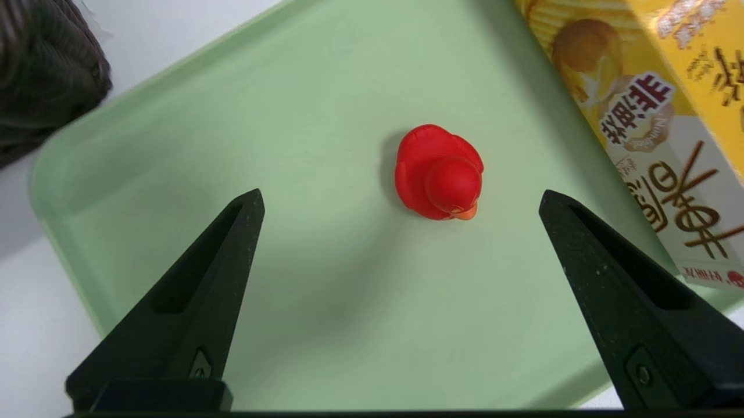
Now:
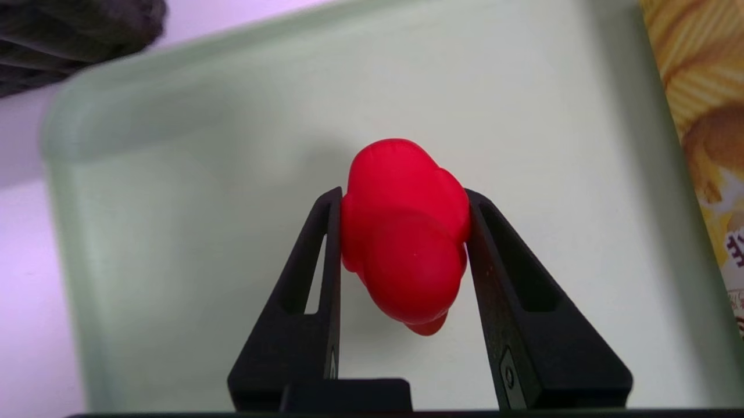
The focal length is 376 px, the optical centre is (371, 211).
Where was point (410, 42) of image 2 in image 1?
[320, 38]
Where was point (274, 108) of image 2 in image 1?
[224, 122]
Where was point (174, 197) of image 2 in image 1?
[161, 218]
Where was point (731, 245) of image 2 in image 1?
[604, 129]
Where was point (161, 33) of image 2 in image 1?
[111, 87]
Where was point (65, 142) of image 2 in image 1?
[54, 199]
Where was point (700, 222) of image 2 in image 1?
[586, 120]
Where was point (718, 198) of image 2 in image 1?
[586, 96]
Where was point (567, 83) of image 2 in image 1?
[455, 38]
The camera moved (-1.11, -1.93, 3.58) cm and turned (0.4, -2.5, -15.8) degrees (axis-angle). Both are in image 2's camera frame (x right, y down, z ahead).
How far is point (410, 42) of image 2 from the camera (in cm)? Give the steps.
Match in image 1: (320, 38)
Lens distortion: small
Corrected for the turn = (320, 38) rotated by (-0.4, 2.5, 15.8) degrees = (385, 36)
Parallax in x = 385 - 410 = -25 px
Pixels from centre = 385 - 371 = 14 px
Depth = (focal length * move right - pixels from centre * move ahead) / parallax = (376 * (-1.11) - 14 * 3.58) / (-25) = (-417.36 - 50.12) / (-25) = -467.48 / (-25) = 18.7 cm
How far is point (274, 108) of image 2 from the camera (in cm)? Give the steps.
Match in image 1: (224, 122)
Lens distortion: small
Corrected for the turn = (224, 122) rotated by (-0.4, 2.5, 15.8) degrees = (271, 92)
Parallax in y = 92 - 108 = -16 px
Pixels from centre = 92 - 211 = -119 px
Depth = (focal length * move down - pixels from centre * move ahead) / parallax = (376 * (-1.93) - (-119) * 3.58) / (-16) = (-725.68 - (-426.02)) / (-16) = -299.66 / (-16) = 18.7 cm
